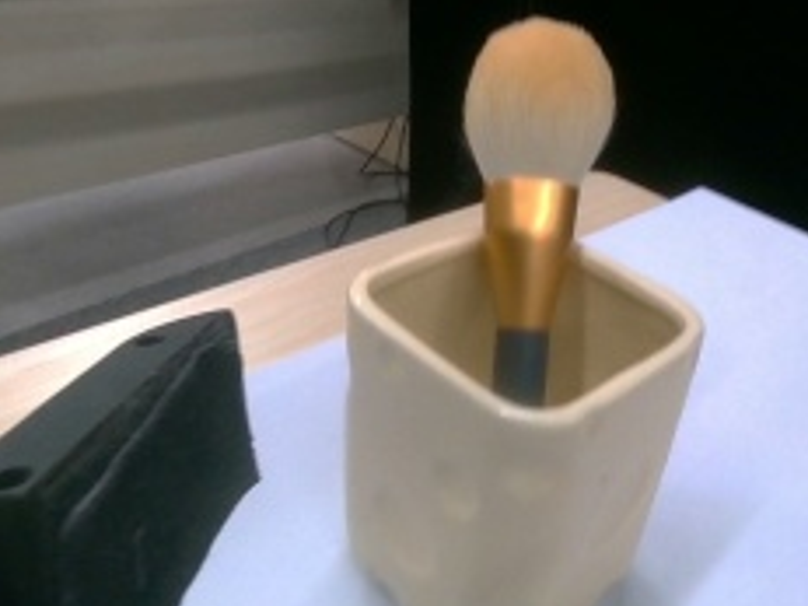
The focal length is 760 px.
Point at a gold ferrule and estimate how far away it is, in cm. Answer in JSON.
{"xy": [526, 204], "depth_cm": 22.8}
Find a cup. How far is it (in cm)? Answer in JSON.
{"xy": [501, 492], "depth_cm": 18.5}
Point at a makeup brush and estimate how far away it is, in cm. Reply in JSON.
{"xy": [536, 103], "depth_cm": 22.3}
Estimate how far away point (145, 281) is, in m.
1.557
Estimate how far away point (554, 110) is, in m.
0.222
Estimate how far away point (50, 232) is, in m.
1.519
